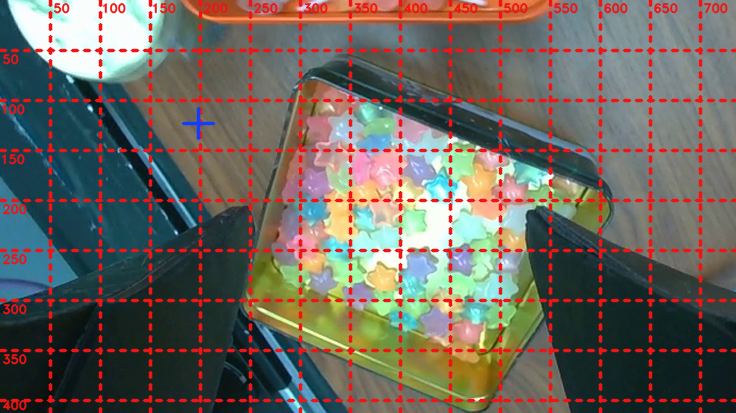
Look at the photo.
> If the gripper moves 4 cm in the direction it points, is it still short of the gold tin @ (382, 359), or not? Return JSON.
{"result": false}
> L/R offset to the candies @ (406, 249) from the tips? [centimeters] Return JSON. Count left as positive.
{"left_cm": -1.1}
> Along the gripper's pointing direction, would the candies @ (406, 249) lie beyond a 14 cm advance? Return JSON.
{"result": false}
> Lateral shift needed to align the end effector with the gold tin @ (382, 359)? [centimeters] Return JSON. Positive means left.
{"left_cm": 0.5}
